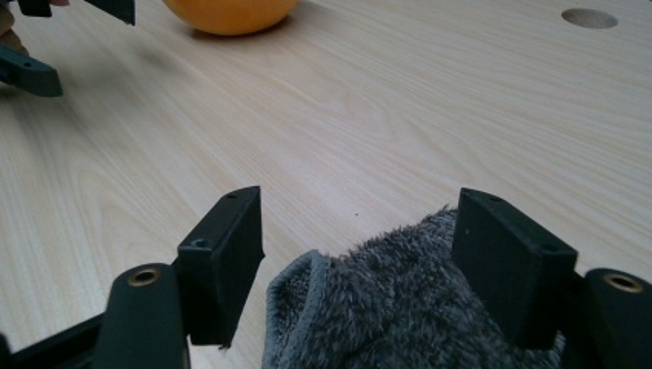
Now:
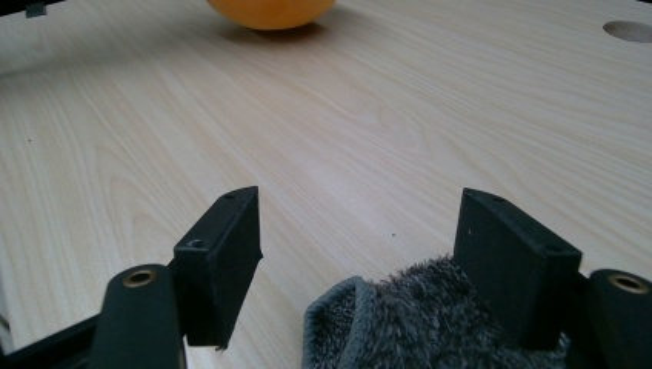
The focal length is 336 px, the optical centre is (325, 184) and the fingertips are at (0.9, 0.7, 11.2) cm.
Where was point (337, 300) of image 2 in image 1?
[297, 274]
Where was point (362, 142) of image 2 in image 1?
[328, 128]
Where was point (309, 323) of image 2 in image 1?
[272, 298]
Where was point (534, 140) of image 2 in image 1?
[494, 122]
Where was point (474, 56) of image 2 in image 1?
[437, 43]
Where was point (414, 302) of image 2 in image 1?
[370, 273]
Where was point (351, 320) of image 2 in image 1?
[307, 290]
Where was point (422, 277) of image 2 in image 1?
[377, 249]
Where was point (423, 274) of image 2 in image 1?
[379, 246]
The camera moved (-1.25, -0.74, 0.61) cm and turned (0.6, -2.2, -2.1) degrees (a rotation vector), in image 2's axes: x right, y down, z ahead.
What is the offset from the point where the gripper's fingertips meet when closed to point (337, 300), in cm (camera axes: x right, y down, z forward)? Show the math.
Match in image 1: (297, 274)
Lens distortion: small
With the camera's turn undone = (297, 274) rotated by (-0.6, 2.2, 2.1) degrees = (307, 277)
Shift in x = 307 - 337 = -30 px
Pixels from centre = 307 - 325 = -18 px
Depth = (focal length × move right - pixels from centre × move ahead) / shift = (336 × (-1.25) - (-18) × 0.61) / (-30) = (-420 - (-10.98)) / (-30) = -409.02 / (-30) = 13.6 cm
Right of the camera = (x - centre x) × depth / focal length = (337 - 325) × 13.6 / 336 = 0.5 cm
Down from the camera = (y - centre y) × depth / focal length = (300 - 184) × 13.6 / 336 = 4.7 cm
From the fingertips = (right, down, depth) - fingertips = (0.5, 4.7, 13.6) - (0.9, 0.7, 11.2) = (-0.4, 4.0, 2.4) cm
Would the fingertips close on that exact spot? no
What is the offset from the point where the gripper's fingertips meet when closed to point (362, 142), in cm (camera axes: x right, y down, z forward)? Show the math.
Match in image 1: (328, 128)
Lens distortion: small
With the camera's turn undone = (328, 128) rotated by (-0.6, 2.2, 2.1) degrees = (343, 132)
Shift in x = 343 - 362 = -19 px
Pixels from centre = 343 - 325 = 18 px
Depth = (focal length × move right - pixels from centre × move ahead) / shift = (336 × (-1.25) - 18 × 0.61) / (-19) = (-420 - 10.98) / (-19) = -430.98 / (-19) = 22.7 cm
Right of the camera = (x - centre x) × depth / focal length = (362 - 325) × 22.7 / 336 = 2.5 cm
Down from the camera = (y - centre y) × depth / focal length = (142 - 184) × 22.7 / 336 = -2.8 cm
From the fingertips = (right, down, depth) - fingertips = (2.5, -2.8, 22.7) - (0.9, 0.7, 11.2) = (1.6, -3.5, 11.5) cm
Would the fingertips close on that exact spot? no
